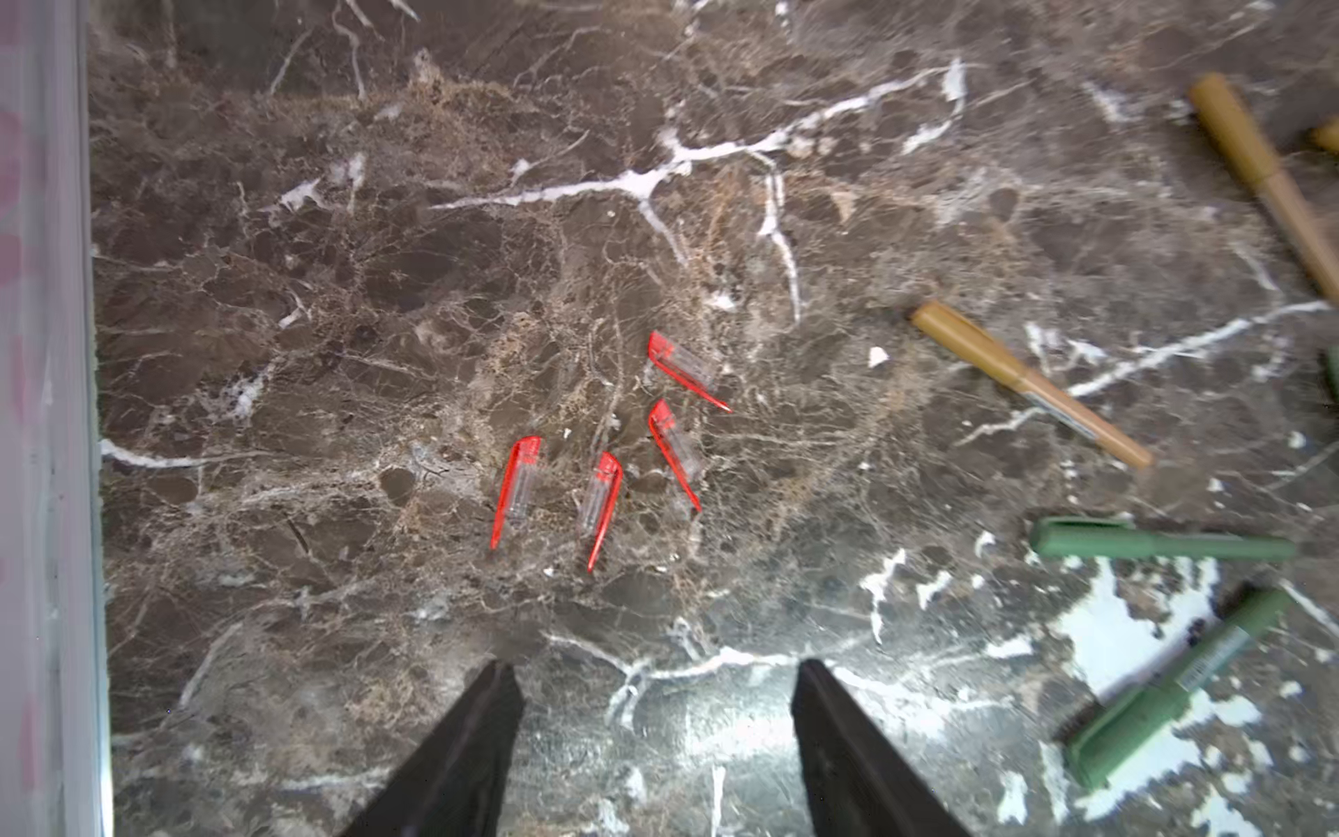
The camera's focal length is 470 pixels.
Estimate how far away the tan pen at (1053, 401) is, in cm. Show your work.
Real span ~ 13.8 cm
Opposite edges: (920, 307), (1145, 466)
Span in pixels = sqrt((1145 - 920)**2 + (466 - 307)**2) = 276 px
Distance from the camera = focal length * real span / span in pixels = 470 * 13.8 / 276 = 23.5 cm
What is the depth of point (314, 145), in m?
0.224
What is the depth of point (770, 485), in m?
0.229
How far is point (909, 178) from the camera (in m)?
0.241
